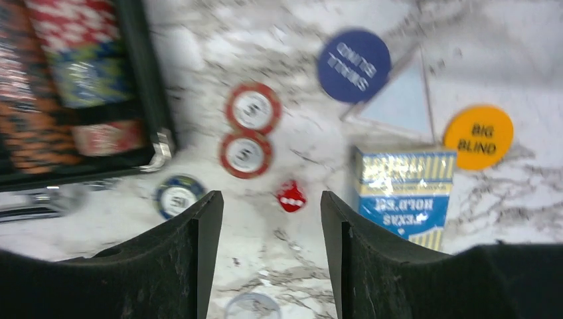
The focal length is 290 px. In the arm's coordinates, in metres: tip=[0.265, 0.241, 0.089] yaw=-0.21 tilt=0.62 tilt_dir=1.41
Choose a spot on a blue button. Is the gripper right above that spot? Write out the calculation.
Blue button: at (354, 58)
Going straight down, the gripper lands at: (280, 162)
Offset right in the picture ≈ 0.050 m
Offset up in the picture ≈ 0.073 m
Picture right, in the arm's axes = (cos(yaw), sin(yaw)) = (cos(-0.21), sin(-0.21)) = (0.978, -0.208)
Picture up, in the arm's axes = (-sin(yaw), cos(yaw)) = (0.208, 0.978)
Move = offset right · picture right + offset up · picture up = 0.050 · (0.978, -0.208) + 0.073 · (0.208, 0.978) = (0.064, 0.061) m
Goal = tip + move = (0.265, 0.241) + (0.064, 0.061) = (0.329, 0.302) m
Distance to move = √(0.064² + 0.061²) = 0.088 m
Lined up (within 0.02 m)? 0.088 ≥ 0.02, so no
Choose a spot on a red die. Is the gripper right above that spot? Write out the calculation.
Red die: at (290, 196)
Going straight down, the gripper lands at: (280, 162)
Offset right in the picture ≈ 0.008 m
Offset up in the picture ≈ -0.022 m
Picture right, in the arm's axes = (cos(yaw), sin(yaw)) = (cos(-0.21), sin(-0.21)) = (0.978, -0.208)
Picture up, in the arm's axes = (-sin(yaw), cos(yaw)) = (0.208, 0.978)
Move = offset right · picture right + offset up · picture up = 0.008 · (0.978, -0.208) + (-0.022) · (0.208, 0.978) = (0.003, -0.023) m
Goal = tip + move = (0.265, 0.241) + (0.003, -0.023) = (0.268, 0.218) m
Distance to move = √(0.003² + (-0.023)²) = 0.023 m
Lined up (within 0.02 m)? 0.023 ≥ 0.02, so no
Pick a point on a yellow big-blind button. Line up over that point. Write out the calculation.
Yellow big-blind button: at (479, 133)
Going straight down, the gripper lands at: (280, 162)
Offset right in the picture ≈ 0.144 m
Offset up in the picture ≈ 0.023 m
Picture right, in the arm's axes = (cos(yaw), sin(yaw)) = (cos(-0.21), sin(-0.21)) = (0.978, -0.208)
Picture up, in the arm's axes = (-sin(yaw), cos(yaw)) = (0.208, 0.978)
Move = offset right · picture right + offset up · picture up = 0.144 · (0.978, -0.208) + 0.023 · (0.208, 0.978) = (0.146, -0.007) m
Goal = tip + move = (0.265, 0.241) + (0.146, -0.007) = (0.411, 0.234) m
Distance to move = √(0.146² + (-0.007)²) = 0.146 m
Lined up before moving (within 0.02 m)? 0.146 ≥ 0.02, so no
